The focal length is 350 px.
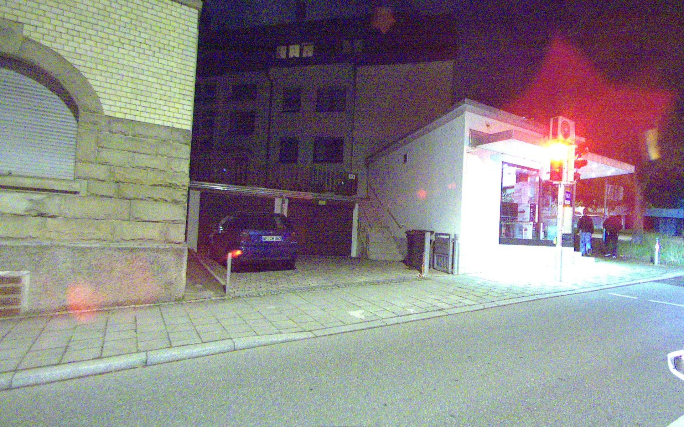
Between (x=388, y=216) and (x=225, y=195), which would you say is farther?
(x=388, y=216)

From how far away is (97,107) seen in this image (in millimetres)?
5017

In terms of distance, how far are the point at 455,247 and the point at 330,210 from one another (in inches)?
228

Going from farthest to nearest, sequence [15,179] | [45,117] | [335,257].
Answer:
[335,257] → [45,117] → [15,179]

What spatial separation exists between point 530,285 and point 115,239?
7826 millimetres

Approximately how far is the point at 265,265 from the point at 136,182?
4.11 m

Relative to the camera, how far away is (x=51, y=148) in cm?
495

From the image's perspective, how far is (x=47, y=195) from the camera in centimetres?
476

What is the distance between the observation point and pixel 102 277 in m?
5.05

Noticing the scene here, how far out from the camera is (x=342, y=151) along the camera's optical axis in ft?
59.9

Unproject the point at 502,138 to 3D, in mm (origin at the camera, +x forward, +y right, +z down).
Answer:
(8301, 3747, -1772)

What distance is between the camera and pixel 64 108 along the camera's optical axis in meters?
5.03

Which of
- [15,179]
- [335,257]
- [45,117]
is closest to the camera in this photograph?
[15,179]

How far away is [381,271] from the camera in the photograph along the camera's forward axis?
860 centimetres

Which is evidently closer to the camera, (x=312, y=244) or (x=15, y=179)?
(x=15, y=179)

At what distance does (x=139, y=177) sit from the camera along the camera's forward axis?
5.29 metres

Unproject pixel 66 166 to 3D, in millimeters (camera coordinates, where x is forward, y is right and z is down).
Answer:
(5047, -4007, -689)

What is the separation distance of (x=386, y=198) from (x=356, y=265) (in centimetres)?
503

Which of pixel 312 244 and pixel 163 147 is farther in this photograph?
pixel 312 244

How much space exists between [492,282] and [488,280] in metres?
0.27

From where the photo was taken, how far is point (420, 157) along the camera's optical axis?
11125 millimetres

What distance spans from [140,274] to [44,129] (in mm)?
2346

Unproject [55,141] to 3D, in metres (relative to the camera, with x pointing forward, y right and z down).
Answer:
(4.99, -4.11, -1.02)
